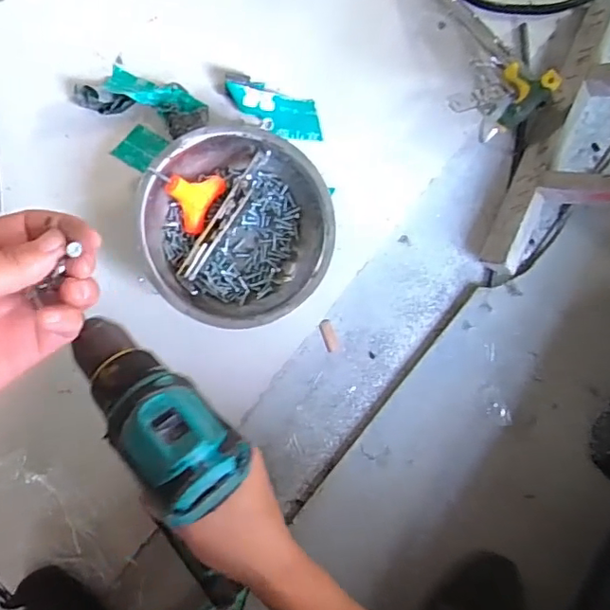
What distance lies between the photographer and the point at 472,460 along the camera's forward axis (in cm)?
58.4

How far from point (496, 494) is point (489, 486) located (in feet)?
0.036

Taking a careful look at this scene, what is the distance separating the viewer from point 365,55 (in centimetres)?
59.3

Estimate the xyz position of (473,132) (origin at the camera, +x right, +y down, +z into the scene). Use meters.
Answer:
(0.180, -0.187, 0.608)

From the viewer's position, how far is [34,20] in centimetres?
52.5

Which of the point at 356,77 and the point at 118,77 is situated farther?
the point at 356,77

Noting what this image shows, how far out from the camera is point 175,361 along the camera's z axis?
1.783 feet

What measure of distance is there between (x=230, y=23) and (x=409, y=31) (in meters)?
0.191

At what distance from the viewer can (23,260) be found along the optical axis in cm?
25.7

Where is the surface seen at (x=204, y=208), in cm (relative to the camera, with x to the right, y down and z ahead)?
(-10.1, -9.2, 52.2)

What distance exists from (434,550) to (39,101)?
613 mm

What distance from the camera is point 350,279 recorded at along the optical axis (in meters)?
0.575

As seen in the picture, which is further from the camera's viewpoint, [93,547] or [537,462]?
[537,462]

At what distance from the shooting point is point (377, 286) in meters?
0.582

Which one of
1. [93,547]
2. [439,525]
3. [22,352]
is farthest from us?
[439,525]

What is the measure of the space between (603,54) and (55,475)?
71.6cm

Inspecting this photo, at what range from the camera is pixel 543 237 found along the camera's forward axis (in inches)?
24.23

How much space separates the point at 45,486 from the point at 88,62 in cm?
42.5

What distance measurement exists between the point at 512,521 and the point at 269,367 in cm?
29.9

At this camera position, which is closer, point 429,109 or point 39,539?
point 39,539

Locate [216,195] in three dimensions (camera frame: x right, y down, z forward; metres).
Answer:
(-0.090, -0.106, 0.529)

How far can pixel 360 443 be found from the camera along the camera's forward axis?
0.566 metres

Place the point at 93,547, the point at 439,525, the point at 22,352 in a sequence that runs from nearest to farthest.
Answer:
the point at 22,352 → the point at 93,547 → the point at 439,525
